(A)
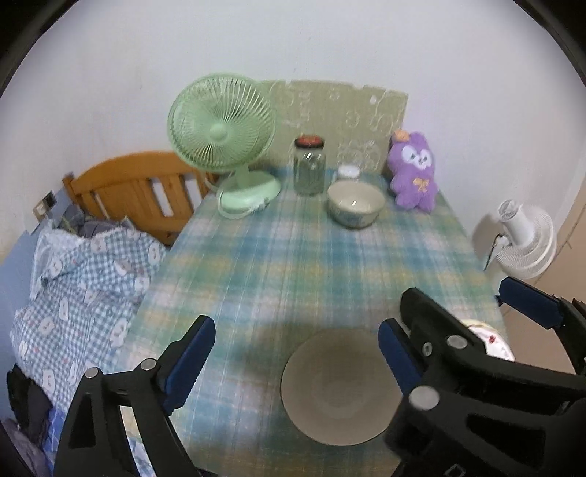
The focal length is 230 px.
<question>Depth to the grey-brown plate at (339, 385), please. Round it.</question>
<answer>around 20 centimetres</answer>
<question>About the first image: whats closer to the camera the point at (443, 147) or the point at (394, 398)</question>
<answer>the point at (394, 398)</answer>
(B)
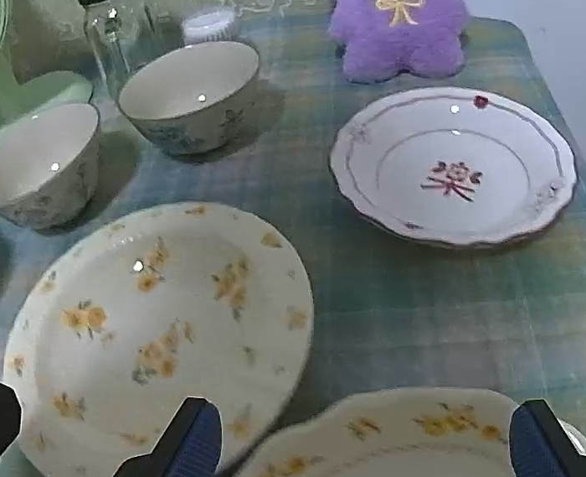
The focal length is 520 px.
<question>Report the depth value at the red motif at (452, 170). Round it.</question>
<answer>around 38 centimetres</answer>
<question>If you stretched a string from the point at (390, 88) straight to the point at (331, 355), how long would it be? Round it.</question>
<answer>around 29 centimetres</answer>
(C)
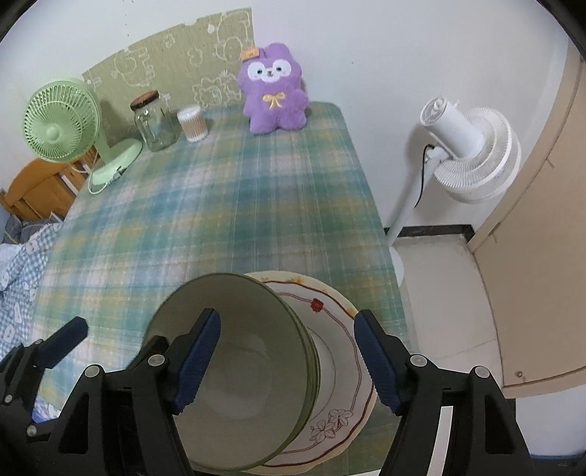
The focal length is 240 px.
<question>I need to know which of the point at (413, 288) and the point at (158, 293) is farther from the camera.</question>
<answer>the point at (413, 288)</answer>
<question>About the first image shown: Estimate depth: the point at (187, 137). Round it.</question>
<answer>around 35 centimetres</answer>
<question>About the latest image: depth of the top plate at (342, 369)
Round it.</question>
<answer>around 19 centimetres</answer>
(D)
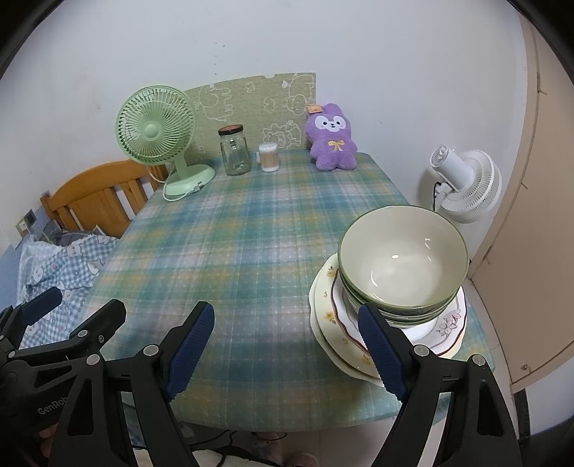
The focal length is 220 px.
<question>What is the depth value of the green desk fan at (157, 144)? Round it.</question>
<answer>around 43 centimetres</answer>
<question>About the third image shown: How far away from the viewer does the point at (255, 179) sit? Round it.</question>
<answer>around 39 centimetres</answer>
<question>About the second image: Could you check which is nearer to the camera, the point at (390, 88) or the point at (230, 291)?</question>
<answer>the point at (230, 291)</answer>
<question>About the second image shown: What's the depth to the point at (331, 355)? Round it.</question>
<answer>around 30 centimetres</answer>
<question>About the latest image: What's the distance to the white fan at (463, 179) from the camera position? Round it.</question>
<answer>around 53 centimetres</answer>
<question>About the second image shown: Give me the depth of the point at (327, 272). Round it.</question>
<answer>around 34 centimetres</answer>
